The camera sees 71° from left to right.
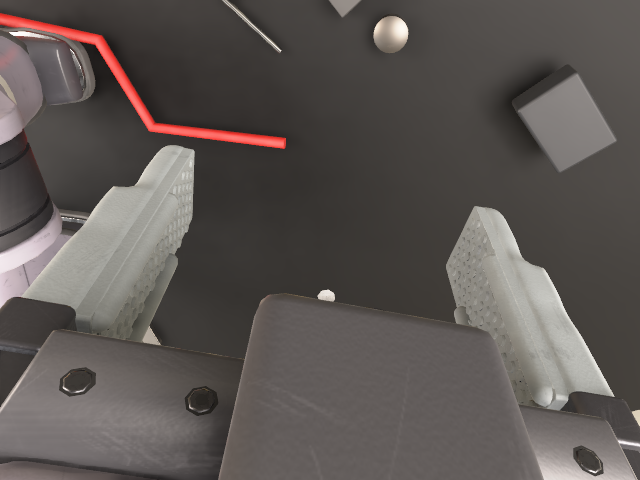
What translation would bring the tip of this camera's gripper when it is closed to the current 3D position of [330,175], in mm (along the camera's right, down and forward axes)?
(12, -85, 503)

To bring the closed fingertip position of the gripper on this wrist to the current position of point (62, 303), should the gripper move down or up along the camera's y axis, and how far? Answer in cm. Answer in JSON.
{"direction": "down", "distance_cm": 2.2}

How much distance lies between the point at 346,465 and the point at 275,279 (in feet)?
2.49

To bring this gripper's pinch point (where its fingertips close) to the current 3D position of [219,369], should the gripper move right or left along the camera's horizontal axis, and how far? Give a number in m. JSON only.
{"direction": "left", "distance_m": 0.019}

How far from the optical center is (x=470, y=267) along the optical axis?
147 mm

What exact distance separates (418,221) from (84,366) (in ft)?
2.10

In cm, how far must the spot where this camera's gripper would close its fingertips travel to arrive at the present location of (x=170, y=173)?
5.5

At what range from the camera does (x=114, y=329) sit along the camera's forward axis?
0.10 metres

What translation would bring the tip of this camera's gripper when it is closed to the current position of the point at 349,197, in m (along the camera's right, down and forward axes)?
(0.041, -0.054, 0.518)

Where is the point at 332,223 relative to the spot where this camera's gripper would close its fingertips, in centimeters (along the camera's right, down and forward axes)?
(1.6, -1.6, 55.0)

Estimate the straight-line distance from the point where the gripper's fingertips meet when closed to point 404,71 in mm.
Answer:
463

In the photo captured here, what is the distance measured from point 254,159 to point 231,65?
0.13 meters

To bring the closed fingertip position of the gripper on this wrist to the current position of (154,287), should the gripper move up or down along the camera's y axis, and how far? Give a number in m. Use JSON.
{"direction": "down", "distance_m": 0.023}

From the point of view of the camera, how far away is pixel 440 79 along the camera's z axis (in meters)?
0.56

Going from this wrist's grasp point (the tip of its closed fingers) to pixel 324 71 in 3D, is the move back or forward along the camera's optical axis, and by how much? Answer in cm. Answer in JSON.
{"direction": "forward", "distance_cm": 42.1}

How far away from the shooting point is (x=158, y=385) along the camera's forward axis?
6.7 cm

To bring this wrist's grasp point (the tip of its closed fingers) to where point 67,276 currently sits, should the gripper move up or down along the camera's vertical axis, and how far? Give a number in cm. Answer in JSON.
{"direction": "down", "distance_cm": 1.7}

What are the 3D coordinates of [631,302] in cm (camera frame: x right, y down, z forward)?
(48.1, 9.7, 69.6)

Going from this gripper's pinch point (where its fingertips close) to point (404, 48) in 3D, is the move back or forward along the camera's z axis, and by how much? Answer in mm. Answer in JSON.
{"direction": "forward", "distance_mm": 390}

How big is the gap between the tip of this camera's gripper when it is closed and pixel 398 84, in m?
0.47
